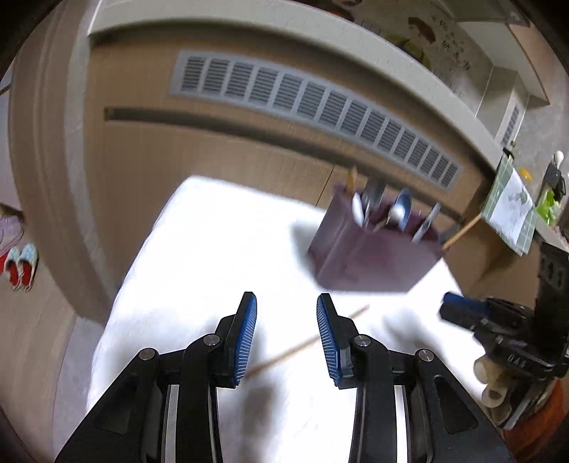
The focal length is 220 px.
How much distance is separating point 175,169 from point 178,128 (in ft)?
0.249

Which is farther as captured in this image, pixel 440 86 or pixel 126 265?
pixel 126 265

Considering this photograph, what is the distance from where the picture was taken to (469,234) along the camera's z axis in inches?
19.12

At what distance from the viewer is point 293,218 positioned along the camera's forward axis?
35.6 cm

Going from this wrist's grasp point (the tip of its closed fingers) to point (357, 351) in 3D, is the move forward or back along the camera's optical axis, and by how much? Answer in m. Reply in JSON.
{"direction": "back", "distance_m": 0.057}

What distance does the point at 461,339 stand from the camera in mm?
265

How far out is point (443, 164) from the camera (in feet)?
1.152

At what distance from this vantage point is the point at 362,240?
0.208 m

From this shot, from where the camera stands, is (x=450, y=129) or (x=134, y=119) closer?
(x=134, y=119)

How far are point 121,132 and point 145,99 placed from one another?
81 mm

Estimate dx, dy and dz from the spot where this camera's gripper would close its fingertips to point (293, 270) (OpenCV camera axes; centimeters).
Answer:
(1.0, 0.3, 14.0)

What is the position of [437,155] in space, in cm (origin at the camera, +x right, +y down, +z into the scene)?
(30.7, -17.2, 33.8)

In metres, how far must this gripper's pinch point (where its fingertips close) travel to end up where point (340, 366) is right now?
0.065

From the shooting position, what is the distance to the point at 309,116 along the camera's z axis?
11.80 inches

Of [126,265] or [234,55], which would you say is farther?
[126,265]

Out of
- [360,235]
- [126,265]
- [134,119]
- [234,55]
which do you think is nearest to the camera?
[360,235]

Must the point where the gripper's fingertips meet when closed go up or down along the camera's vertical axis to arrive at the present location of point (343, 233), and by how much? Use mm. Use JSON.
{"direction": "up", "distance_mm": 42}

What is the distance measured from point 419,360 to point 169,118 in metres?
0.407

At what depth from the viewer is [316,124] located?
308mm

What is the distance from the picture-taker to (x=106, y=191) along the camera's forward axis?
344 mm

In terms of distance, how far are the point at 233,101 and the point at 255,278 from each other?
25.8cm

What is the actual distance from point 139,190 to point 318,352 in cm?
41.8

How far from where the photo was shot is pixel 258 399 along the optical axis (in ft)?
0.478

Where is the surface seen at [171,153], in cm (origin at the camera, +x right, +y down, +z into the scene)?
(-19.6, -15.0, 31.9)

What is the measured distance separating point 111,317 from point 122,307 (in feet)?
0.049

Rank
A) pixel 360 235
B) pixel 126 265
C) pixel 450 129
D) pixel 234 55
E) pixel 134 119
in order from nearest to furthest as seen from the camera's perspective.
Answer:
pixel 360 235 < pixel 234 55 < pixel 134 119 < pixel 450 129 < pixel 126 265

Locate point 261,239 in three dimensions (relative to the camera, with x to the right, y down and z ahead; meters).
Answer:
(-0.032, -0.001, 0.292)
